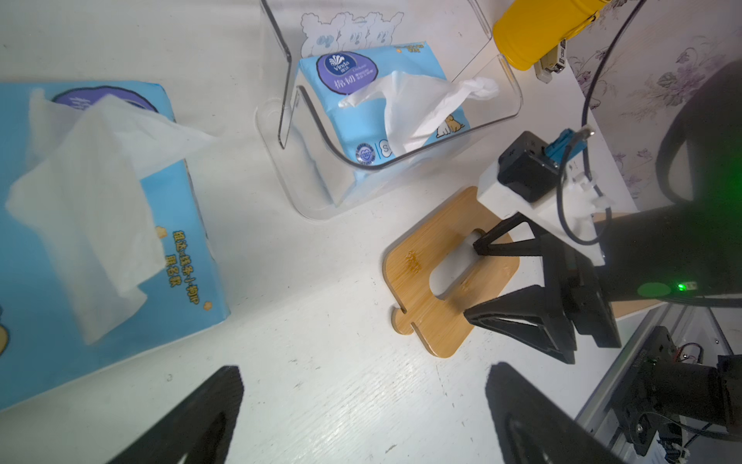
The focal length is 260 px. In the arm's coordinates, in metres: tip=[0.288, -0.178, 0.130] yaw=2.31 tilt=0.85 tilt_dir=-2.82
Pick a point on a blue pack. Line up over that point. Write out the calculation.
Blue pack: at (338, 73)
Going straight down, the gripper lands at: (301, 342)
Gap right in the picture ≈ 0.002 m
Gap up in the picture ≈ 0.179 m
Picture right, in the arm's axes = (cos(yaw), sin(yaw)) = (cos(2.31), sin(2.31)) = (-0.674, 0.739)
Picture up, in the arm's axes = (-sin(yaw), cos(yaw)) = (-0.739, -0.674)
Move = gap right · picture right + gap up · picture up = 0.002 · (-0.674, 0.739) + 0.179 · (-0.739, -0.674) = (-0.134, -0.119) m
New position = tip + move = (0.288, -0.178) + (-0.134, -0.119) = (0.154, -0.297) m
Distance to move = √((-0.134)² + (-0.119)²) = 0.179 m
Lined up already (within 0.02 m)? 0.179 ≥ 0.02, so no
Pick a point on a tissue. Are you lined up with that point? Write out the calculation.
Tissue: at (423, 99)
Going straight down, the gripper lands at: (301, 342)
Gap right in the picture ≈ 0.057 m
Gap up in the picture ≈ 0.154 m
Picture right, in the arm's axes = (cos(yaw), sin(yaw)) = (cos(2.31), sin(2.31)) = (-0.674, 0.739)
Picture up, in the arm's axes = (-sin(yaw), cos(yaw)) = (-0.739, -0.674)
Move = gap right · picture right + gap up · picture up = 0.057 · (-0.674, 0.739) + 0.154 · (-0.739, -0.674) = (-0.152, -0.062) m
New position = tip + move = (0.288, -0.178) + (-0.152, -0.062) = (0.136, -0.240) m
Distance to move = √((-0.152)² + (-0.062)²) = 0.164 m
Lined up (within 0.02 m)? 0.164 ≥ 0.02, so no
